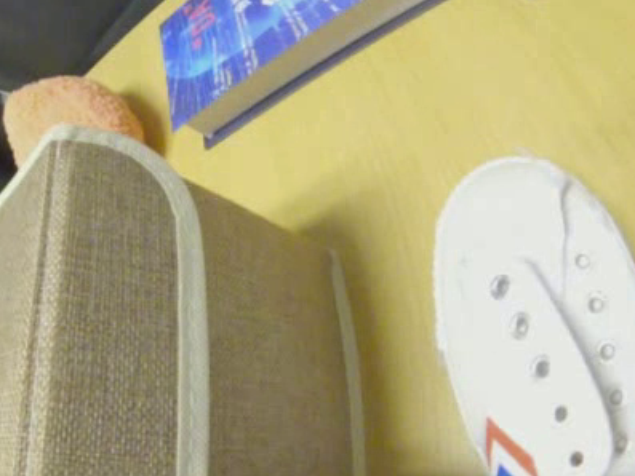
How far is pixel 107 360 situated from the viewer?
119mm

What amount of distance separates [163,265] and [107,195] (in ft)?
0.096

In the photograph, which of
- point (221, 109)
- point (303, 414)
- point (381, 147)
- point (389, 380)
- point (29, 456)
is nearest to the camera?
point (29, 456)

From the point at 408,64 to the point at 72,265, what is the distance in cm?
27.5

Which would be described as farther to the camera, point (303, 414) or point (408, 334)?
point (408, 334)

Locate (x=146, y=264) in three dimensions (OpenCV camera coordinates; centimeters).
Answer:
(-4.8, 0.8, 14.2)

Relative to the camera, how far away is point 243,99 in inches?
15.18

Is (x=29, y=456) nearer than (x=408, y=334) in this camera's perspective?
Yes

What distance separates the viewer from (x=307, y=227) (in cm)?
33.4

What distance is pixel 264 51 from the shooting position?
35.8 cm

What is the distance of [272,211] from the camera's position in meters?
0.358

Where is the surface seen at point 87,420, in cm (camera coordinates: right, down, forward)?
(-5.2, 5.0, 10.7)

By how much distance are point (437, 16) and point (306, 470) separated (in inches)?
12.33

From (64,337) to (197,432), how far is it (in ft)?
0.151

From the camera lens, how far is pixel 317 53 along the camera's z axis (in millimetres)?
355

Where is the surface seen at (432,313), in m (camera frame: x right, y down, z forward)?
(0.061, 0.041, 0.266)

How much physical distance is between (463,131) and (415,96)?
0.148ft

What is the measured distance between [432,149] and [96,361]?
0.784 ft

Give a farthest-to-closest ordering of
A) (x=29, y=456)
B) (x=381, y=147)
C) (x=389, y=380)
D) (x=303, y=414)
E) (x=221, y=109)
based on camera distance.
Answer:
(x=221, y=109) → (x=381, y=147) → (x=389, y=380) → (x=303, y=414) → (x=29, y=456)

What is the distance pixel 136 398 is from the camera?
4.71 inches

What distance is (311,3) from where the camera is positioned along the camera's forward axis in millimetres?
345

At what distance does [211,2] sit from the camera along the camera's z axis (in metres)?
0.433

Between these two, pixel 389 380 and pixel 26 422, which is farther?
pixel 389 380
